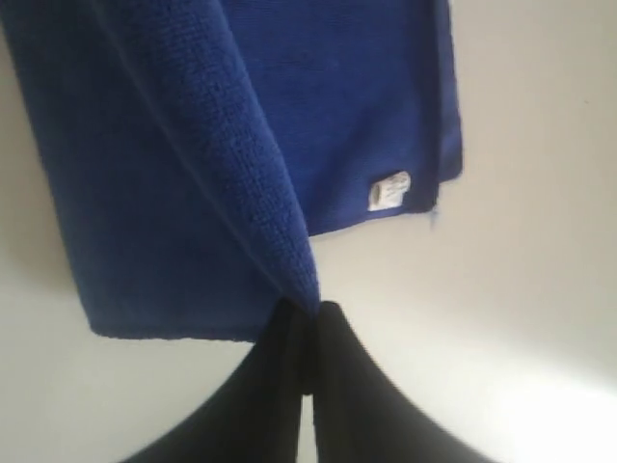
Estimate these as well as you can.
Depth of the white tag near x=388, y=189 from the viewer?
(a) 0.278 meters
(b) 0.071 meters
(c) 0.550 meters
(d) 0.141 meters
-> (a) 0.278 meters
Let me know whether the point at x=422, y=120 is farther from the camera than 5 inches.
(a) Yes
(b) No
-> (a) Yes
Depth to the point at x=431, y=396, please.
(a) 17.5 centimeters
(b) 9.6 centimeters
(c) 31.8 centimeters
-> (c) 31.8 centimeters
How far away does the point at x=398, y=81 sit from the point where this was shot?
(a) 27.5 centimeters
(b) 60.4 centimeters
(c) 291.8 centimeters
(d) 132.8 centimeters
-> (a) 27.5 centimeters
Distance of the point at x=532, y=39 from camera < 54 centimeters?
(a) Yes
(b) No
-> (a) Yes
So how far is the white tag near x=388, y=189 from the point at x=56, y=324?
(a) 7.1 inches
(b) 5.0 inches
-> (a) 7.1 inches
